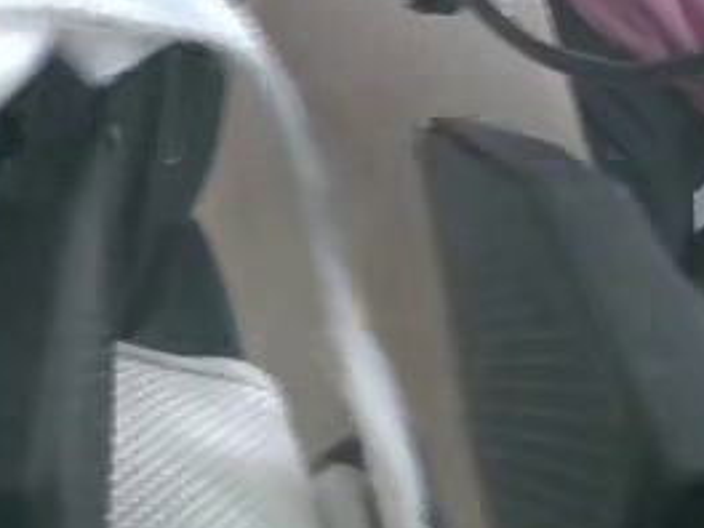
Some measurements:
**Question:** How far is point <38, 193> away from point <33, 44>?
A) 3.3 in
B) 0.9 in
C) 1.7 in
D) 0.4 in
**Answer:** D) 0.4 in

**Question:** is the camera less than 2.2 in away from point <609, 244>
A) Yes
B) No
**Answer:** B) No

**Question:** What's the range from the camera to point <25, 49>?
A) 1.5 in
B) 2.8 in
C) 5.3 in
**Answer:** B) 2.8 in

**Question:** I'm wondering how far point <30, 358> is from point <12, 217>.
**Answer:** 0.6 in

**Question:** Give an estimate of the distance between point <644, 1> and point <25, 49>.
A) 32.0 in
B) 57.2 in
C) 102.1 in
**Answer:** A) 32.0 in

